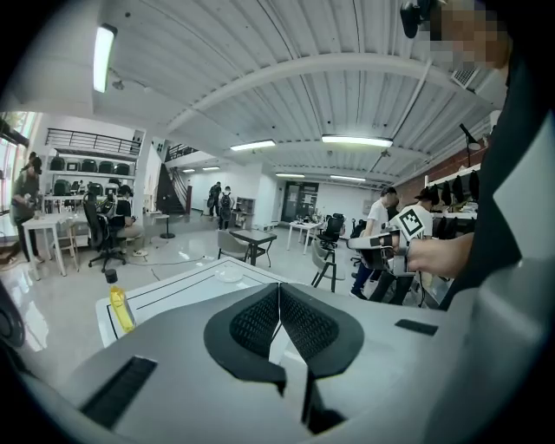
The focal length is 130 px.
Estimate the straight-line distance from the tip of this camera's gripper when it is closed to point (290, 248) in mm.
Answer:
3924

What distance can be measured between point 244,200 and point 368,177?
506.1cm

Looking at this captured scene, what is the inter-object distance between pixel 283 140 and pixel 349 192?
3477 mm

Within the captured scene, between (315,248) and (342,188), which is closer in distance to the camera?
(315,248)

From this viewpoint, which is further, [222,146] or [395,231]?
[222,146]

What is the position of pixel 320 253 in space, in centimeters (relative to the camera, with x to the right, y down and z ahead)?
(69.8, 55.0, 203.6)

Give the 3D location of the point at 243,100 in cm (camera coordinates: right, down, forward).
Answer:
(-60.8, -214.3, 182.9)

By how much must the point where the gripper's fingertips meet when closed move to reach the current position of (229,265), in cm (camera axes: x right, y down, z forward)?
(-31.4, 24.2, 67.9)

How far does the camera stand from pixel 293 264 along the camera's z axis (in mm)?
2897

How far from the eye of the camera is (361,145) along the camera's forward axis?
265.6cm

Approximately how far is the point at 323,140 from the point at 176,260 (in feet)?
11.97

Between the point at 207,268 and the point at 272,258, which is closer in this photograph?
the point at 207,268

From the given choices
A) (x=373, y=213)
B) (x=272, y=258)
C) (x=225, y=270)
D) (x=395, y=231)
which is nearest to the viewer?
(x=395, y=231)

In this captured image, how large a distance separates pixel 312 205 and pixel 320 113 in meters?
3.70

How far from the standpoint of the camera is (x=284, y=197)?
568.6 cm

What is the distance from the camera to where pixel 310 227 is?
3678 mm

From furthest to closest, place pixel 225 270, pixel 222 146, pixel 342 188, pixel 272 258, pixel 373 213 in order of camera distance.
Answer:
pixel 342 188 > pixel 222 146 > pixel 272 258 > pixel 373 213 > pixel 225 270

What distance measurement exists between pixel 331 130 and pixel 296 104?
3.507ft

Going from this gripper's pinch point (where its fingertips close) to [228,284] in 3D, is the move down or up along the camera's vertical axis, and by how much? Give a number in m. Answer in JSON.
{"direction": "down", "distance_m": 0.273}

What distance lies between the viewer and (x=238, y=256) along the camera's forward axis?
178.9 centimetres

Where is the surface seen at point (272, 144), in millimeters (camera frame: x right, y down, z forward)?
(-101, -1685, 2698)

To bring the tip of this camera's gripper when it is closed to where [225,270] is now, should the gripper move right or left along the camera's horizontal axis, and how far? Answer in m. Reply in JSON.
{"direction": "left", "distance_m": 0.307}

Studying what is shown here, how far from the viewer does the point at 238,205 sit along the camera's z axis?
5541 millimetres

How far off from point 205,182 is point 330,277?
649.1cm

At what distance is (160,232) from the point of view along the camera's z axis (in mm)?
3171

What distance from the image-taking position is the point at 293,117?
2260 millimetres

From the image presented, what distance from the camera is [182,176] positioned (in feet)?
19.42
